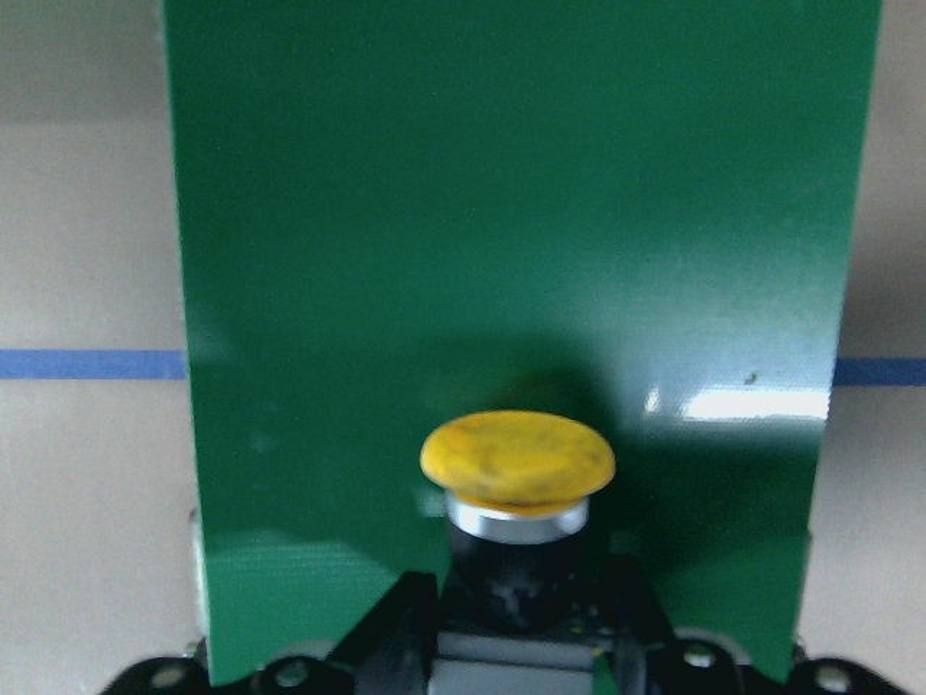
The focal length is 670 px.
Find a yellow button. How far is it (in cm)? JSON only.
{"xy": [523, 462], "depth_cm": 13.4}
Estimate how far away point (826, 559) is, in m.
0.249
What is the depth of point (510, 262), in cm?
14.7
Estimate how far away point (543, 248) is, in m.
0.147
